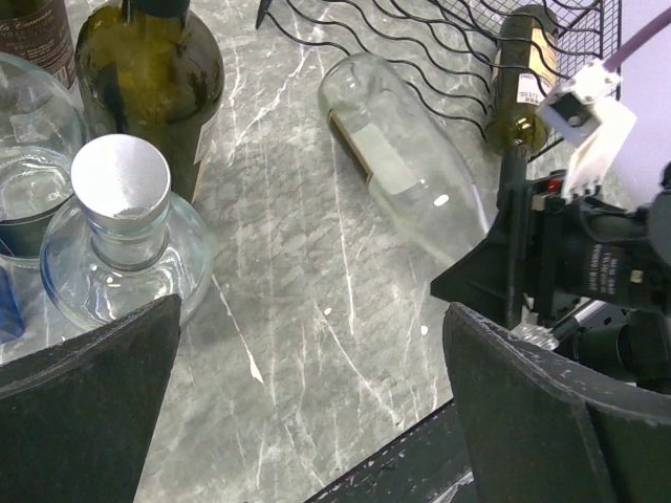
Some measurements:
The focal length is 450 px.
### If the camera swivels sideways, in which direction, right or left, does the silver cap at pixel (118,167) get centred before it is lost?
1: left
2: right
1: left

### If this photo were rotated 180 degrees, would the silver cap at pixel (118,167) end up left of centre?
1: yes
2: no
2: no

